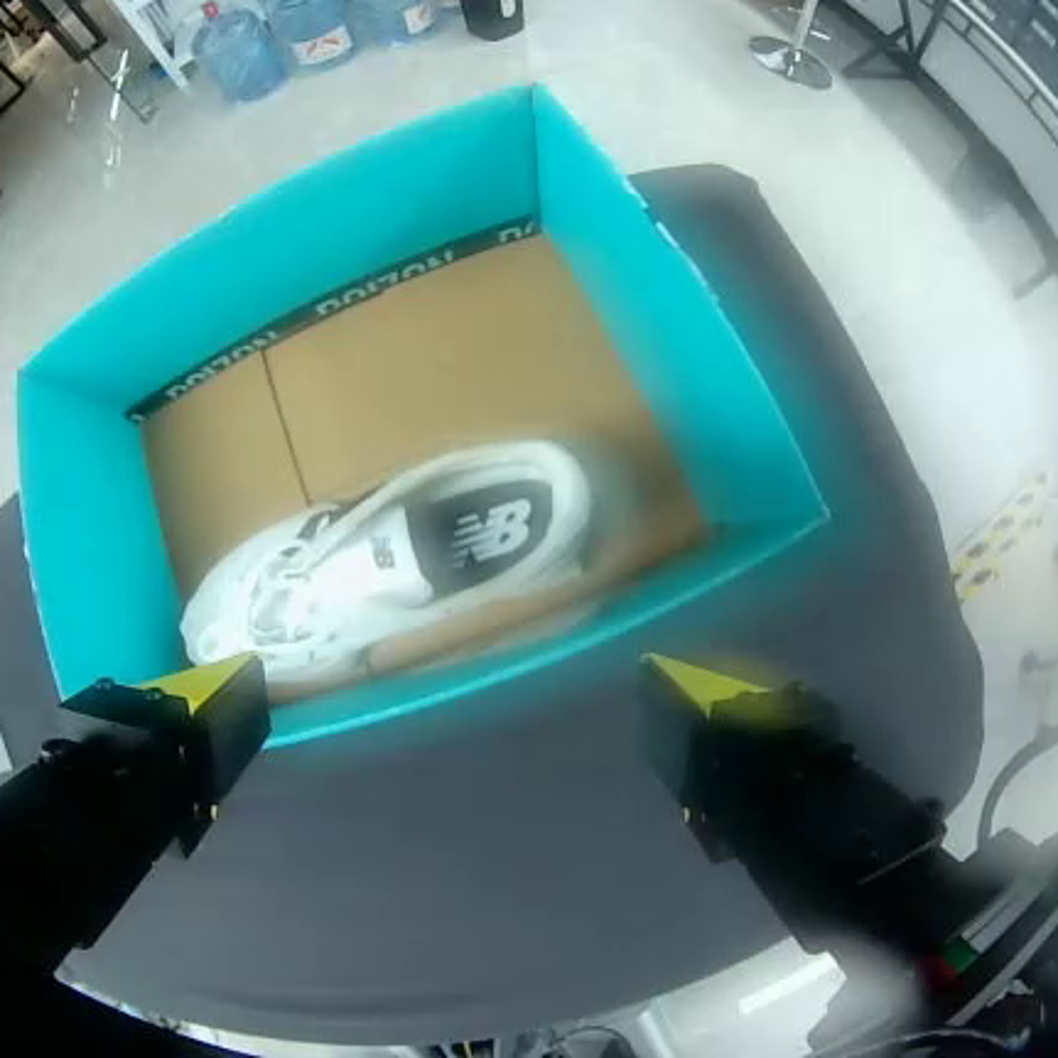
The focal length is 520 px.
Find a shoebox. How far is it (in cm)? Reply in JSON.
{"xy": [460, 283], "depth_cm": 38.4}
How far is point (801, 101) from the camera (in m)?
1.191
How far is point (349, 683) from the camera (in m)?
0.339
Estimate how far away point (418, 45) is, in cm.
146.0
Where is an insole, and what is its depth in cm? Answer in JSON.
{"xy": [470, 536], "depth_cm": 29.6}
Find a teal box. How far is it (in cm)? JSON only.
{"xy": [499, 160], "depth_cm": 29.5}
